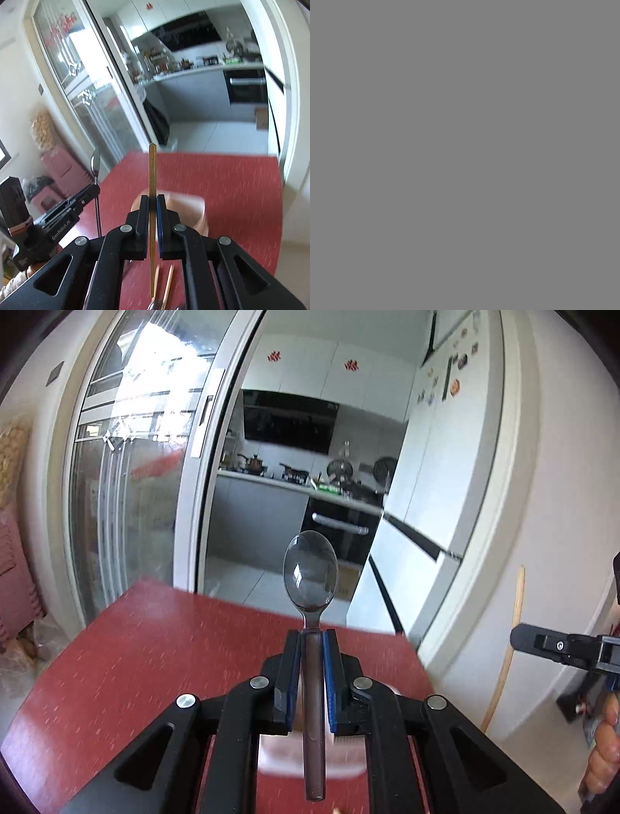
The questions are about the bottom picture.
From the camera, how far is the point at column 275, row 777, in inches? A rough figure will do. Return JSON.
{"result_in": 9}
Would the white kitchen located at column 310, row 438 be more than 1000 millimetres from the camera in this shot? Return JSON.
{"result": true}
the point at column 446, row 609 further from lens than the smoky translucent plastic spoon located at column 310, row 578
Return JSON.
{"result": true}
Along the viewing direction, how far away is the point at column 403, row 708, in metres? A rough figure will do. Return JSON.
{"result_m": 0.07}
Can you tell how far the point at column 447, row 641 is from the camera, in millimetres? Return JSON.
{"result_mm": 498}
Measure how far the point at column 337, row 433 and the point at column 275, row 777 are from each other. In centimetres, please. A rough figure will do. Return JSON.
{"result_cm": 246}
